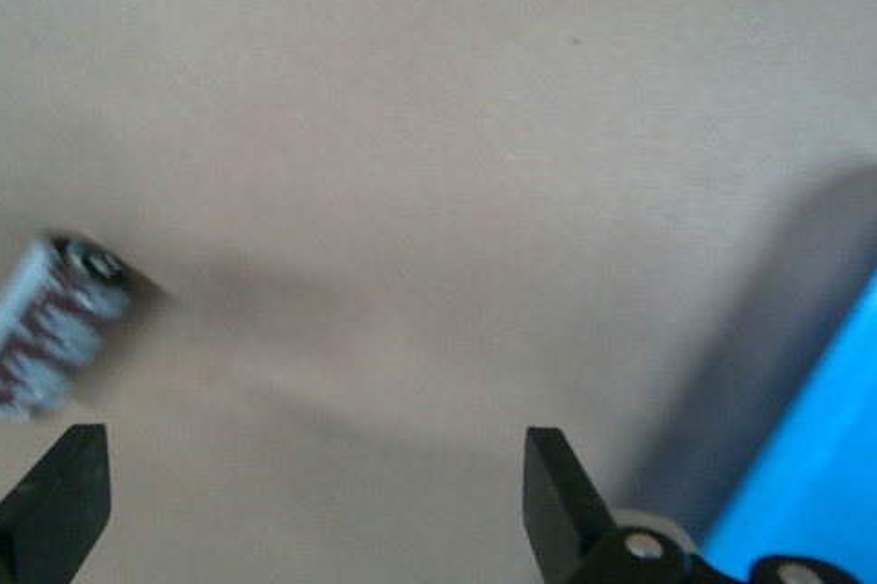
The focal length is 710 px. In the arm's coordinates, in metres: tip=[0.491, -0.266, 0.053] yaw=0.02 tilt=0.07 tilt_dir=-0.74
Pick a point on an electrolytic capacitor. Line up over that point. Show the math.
Electrolytic capacitor: pixel (50, 322)
Where the gripper would land: (318, 367)
Error right in the image ≈ -0.071 m
Error up in the image ≈ 0.026 m
Image right, in the arm's axes = (cos(yaw), sin(yaw)) = (cos(0.02), sin(0.02)) = (1.000, 0.020)
Image up, in the arm's axes = (-sin(yaw), cos(yaw)) = (-0.020, 1.000)
Move = error right × image right + error up × image up = -0.071 × (1.000, 0.020) + 0.026 × (-0.020, 1.000) = (-0.072, 0.025) m
Target = tip + move = (0.491, -0.266) + (-0.072, 0.025) = (0.419, -0.241) m
Distance to move = √((-0.072)² + 0.025²) = 0.076 m
Lined up to begin with (within 0.02 m)? 0.076 ≥ 0.02, so no
